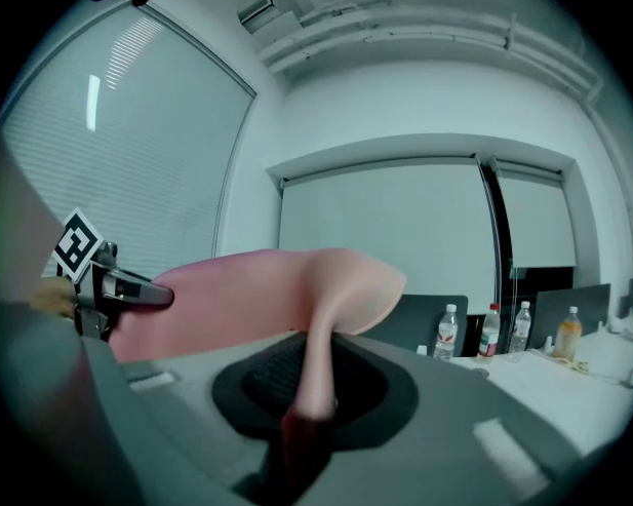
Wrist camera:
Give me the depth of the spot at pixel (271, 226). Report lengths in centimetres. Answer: approx. 105.8 centimetres
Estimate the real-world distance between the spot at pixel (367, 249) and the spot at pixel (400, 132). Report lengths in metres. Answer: approx. 0.656 metres
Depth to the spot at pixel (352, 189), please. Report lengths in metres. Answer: approx. 0.870 metres
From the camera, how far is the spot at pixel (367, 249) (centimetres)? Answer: approx. 79.6 centimetres
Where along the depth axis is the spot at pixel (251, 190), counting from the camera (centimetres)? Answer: approx. 89.2 centimetres
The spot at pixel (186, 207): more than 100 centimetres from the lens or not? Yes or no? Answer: no
